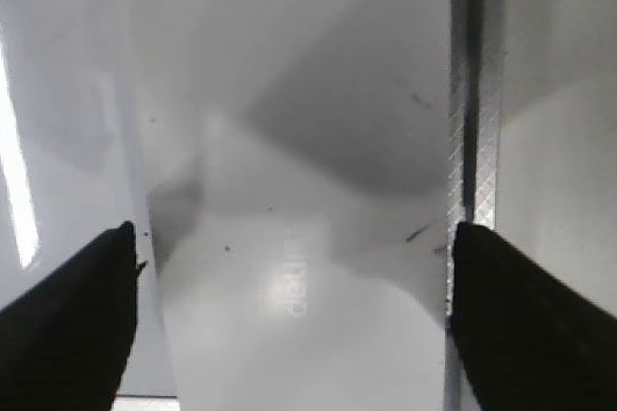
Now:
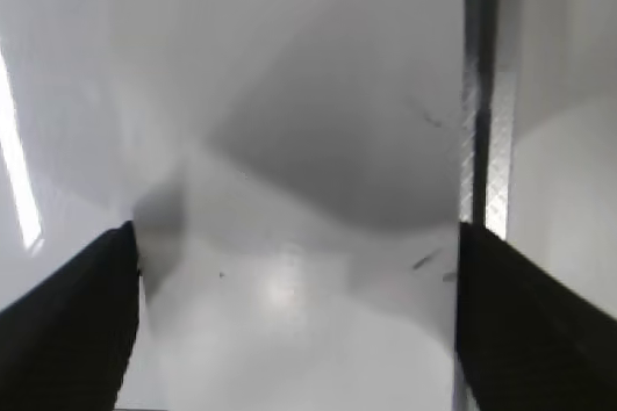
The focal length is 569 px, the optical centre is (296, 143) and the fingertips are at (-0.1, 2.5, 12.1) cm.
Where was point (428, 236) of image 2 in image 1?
[419, 207]
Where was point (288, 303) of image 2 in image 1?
[288, 276]
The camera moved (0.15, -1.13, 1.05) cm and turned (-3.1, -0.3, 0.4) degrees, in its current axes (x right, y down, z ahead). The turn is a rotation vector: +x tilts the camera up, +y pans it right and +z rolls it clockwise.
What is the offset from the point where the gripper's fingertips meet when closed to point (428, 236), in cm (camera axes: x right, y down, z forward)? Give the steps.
Match in image 1: (419, 207)
Lens distortion: small
With the camera's turn undone = (419, 207) rotated by (3.1, 0.3, -0.4) degrees = (422, 175)
Shift in y = 175 - 236 = -61 px
Pixels from centre = 175 - 143 = 32 px
Depth = (focal length × move down - pixels from centre × move ahead) / shift = (569 × (-1.13) - 32 × 1.05) / (-61) = (-642.97 - 33.6) / (-61) = -676.57 / (-61) = 11.1 cm
Right of the camera = (x - centre x) × depth / focal length = (428 - 296) × 11.1 / 569 = 2.6 cm
Down from the camera = (y - centre y) × depth / focal length = (236 - 143) × 11.1 / 569 = 1.8 cm
Offset = (right, down, depth) - fingertips = (2.6, 1.8, 11.1) - (-0.1, 2.5, 12.1) = (2.7, -0.7, -1.0) cm
If I closed now, would that point be between the fingertips? maybe
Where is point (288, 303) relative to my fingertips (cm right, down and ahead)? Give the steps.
Match in image 1: (288, 276)
Lens distortion: small
With the camera's turn undone = (288, 276) rotated by (3.1, 0.3, -0.4) degrees = (292, 244)
Shift in y = 244 - 303 = -59 px
Pixels from centre = 244 - 143 = 101 px
Depth = (focal length × move down - pixels from centre × move ahead) / shift = (569 × (-1.13) - 101 × 1.05) / (-59) = (-642.97 - 106.05) / (-59) = -749.02 / (-59) = 12.7 cm
Right of the camera = (x - centre x) × depth / focal length = (288 - 296) × 12.7 / 569 = -0.2 cm
Down from the camera = (y - centre y) × depth / focal length = (303 - 143) × 12.7 / 569 = 3.6 cm
Offset = (right, down, depth) - fingertips = (-0.2, 3.6, 12.7) - (-0.1, 2.5, 12.1) = (-0.1, 1.1, 0.6) cm
If I closed now, would that point be between the fingertips? maybe
